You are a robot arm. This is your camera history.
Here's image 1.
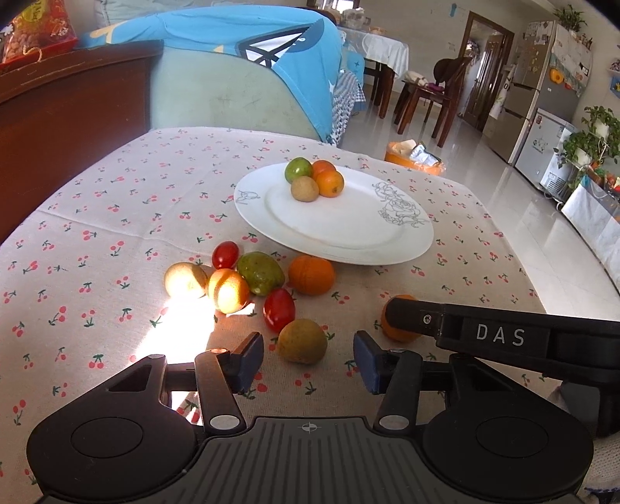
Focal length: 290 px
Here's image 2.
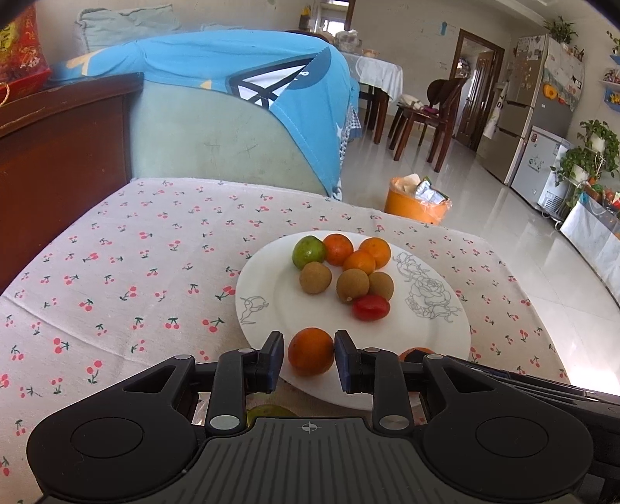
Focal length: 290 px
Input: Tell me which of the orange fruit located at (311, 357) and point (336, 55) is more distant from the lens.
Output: Point (336, 55)
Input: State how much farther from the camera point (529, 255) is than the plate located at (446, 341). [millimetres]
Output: 1170 mm
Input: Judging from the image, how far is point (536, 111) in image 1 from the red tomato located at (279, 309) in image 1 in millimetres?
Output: 3136 mm
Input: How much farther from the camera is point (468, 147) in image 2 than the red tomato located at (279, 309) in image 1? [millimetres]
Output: 3628 mm
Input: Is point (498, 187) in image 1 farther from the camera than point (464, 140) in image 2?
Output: No
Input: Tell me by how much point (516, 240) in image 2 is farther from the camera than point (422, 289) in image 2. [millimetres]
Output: 1222 mm
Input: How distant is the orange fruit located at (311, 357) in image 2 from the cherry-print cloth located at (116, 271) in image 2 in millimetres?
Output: 205 mm
